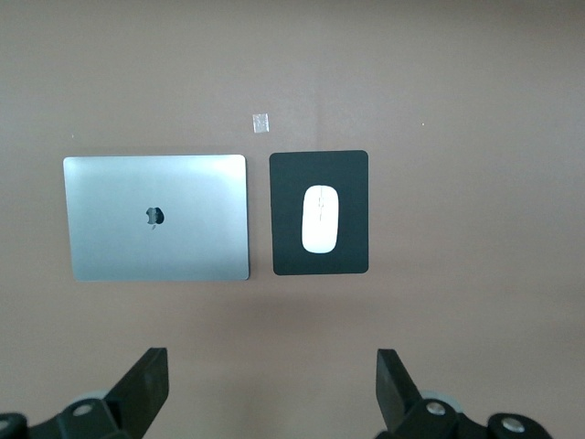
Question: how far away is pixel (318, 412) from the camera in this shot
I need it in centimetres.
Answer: ~64.4 centimetres

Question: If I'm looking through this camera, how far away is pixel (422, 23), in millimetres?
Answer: ~556 millimetres

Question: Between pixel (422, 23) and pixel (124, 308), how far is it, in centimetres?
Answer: ~68.9 centimetres

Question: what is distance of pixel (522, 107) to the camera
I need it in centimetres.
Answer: ~57.1 centimetres

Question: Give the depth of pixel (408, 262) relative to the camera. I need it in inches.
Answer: ~23.9 inches

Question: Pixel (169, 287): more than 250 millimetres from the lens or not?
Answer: Yes

